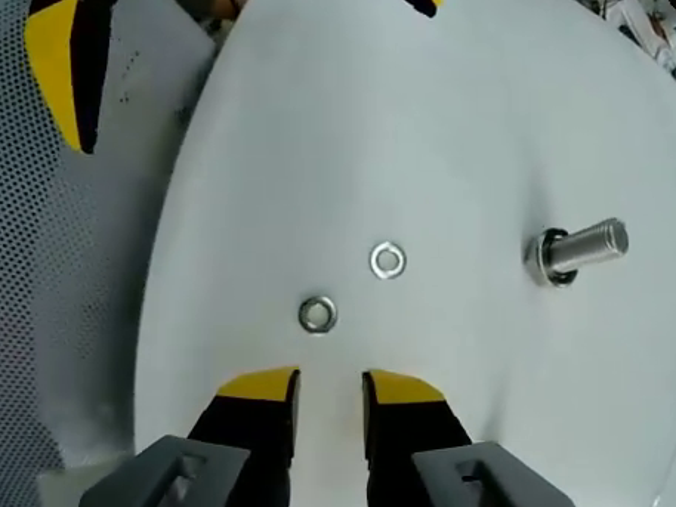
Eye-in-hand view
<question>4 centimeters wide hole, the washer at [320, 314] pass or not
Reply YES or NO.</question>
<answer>YES</answer>
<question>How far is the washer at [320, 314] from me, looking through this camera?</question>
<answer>about 152 millimeters</answer>
